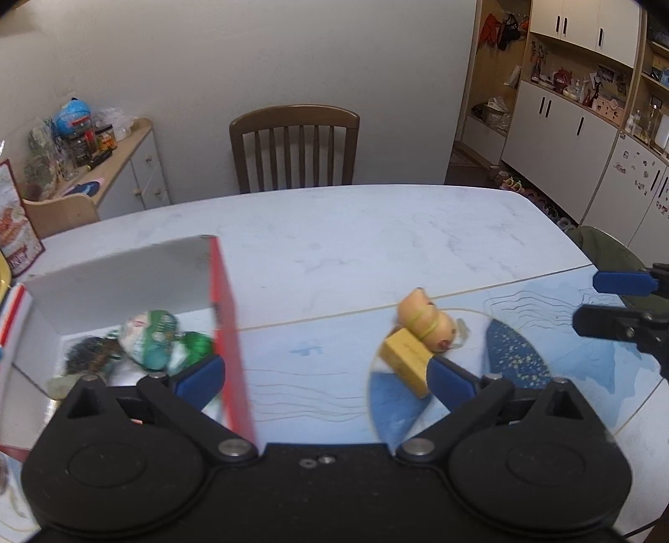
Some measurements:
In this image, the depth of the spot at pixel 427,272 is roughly 43 cm.
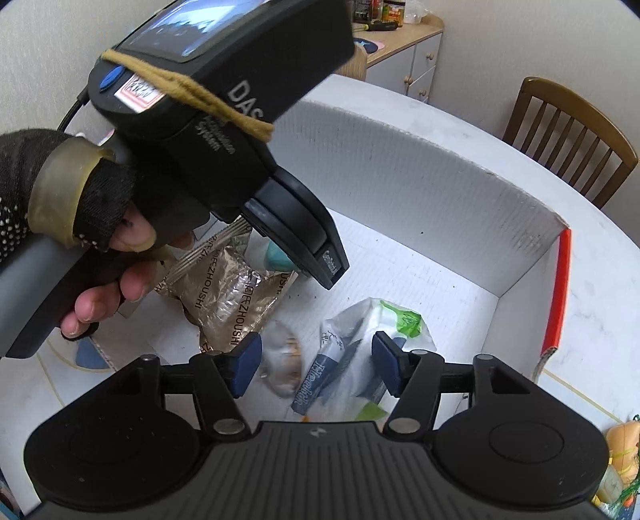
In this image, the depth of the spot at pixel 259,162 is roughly 9 cm.
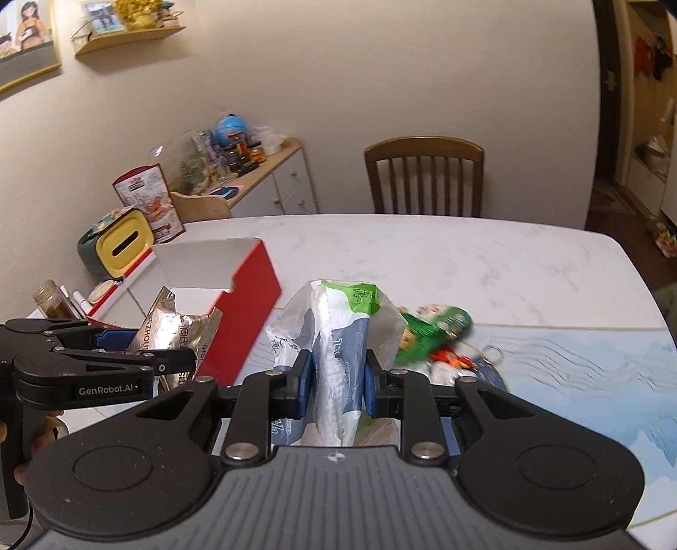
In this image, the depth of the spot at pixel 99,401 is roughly 12 cm.
